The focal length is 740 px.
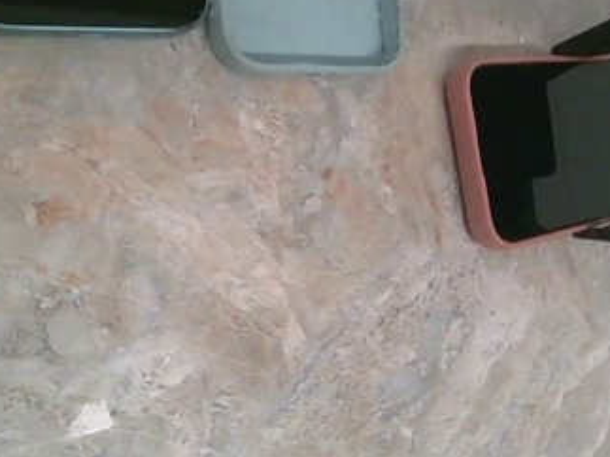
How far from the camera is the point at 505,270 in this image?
0.296 metres

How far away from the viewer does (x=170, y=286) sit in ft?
0.696

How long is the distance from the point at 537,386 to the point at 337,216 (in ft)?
0.391

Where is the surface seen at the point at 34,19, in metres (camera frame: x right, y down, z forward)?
(-0.069, -0.053, 0.184)

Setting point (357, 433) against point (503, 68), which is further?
point (503, 68)

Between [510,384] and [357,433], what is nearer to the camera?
[357,433]

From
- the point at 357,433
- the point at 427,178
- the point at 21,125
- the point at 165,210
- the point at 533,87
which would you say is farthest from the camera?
the point at 533,87

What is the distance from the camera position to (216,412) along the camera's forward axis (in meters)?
0.219

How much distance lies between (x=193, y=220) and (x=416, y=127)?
0.098m

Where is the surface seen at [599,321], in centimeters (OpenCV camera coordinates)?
(13.0, 4.1, 33.1)

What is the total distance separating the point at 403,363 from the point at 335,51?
0.361ft

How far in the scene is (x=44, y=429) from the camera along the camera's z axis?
7.49 inches

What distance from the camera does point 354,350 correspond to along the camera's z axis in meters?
0.249

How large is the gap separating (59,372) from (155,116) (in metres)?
0.074

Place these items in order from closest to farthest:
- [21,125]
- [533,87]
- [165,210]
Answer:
[21,125] < [165,210] < [533,87]

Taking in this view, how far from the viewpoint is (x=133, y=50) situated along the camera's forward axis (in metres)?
0.208

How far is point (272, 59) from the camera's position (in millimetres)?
236

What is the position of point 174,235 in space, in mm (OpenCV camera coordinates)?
(-37, 2, 214)

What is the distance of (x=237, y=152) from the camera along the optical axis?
0.744 feet

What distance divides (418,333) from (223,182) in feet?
0.305

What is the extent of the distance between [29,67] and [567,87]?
22.0 cm

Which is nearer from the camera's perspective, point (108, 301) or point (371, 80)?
point (108, 301)

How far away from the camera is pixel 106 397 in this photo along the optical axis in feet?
0.656
